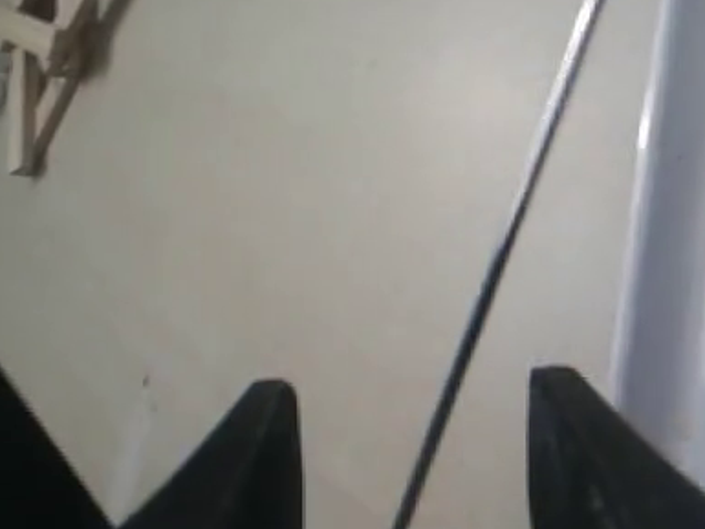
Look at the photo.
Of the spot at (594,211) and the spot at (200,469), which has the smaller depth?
The spot at (200,469).
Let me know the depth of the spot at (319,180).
Roughly 358 millimeters.
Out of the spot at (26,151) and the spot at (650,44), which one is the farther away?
The spot at (26,151).
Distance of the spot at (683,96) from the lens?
Roughly 229 millimeters.
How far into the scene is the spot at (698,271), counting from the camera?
Roughly 227 millimeters.
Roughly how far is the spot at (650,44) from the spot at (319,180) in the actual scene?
Roughly 151 millimeters.
